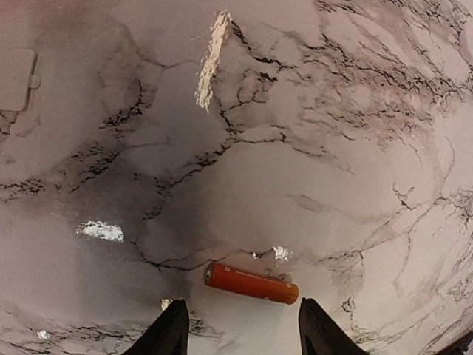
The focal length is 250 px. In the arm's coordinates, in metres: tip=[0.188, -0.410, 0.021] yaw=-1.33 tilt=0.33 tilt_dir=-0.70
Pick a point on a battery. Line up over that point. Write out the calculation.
Battery: pixel (225, 277)
Going straight down, the gripper lands at: (235, 293)
Error right in the picture: about -0.005 m
Error up in the picture: about 0.016 m
Picture right, in the arm's axes = (cos(yaw), sin(yaw)) = (cos(-1.33), sin(-1.33)) = (0.238, -0.971)
Picture up, in the arm's axes = (-sin(yaw), cos(yaw)) = (0.971, 0.238)
Move = error right * picture right + error up * picture up = -0.005 * (0.238, -0.971) + 0.016 * (0.971, 0.238) = (0.014, 0.009) m
Target = tip + move = (0.188, -0.410) + (0.014, 0.009) = (0.202, -0.401) m
Distance to move = sqrt(0.014^2 + 0.009^2) = 0.017 m
Already lined up (within 0.02 m)? 0.017 < 0.02, so yes
